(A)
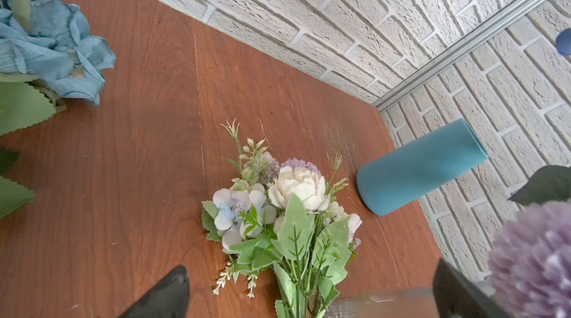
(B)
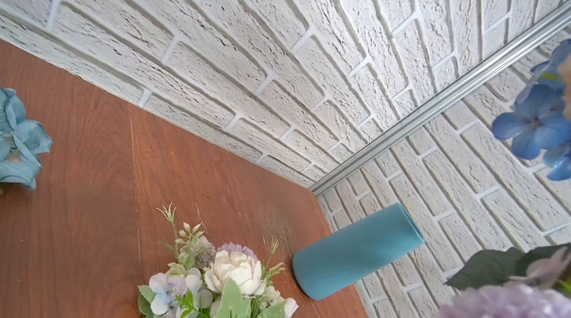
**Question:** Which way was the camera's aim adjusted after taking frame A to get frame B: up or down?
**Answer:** up

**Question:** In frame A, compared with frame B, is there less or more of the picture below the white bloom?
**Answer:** more

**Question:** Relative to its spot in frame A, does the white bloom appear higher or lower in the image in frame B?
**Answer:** lower

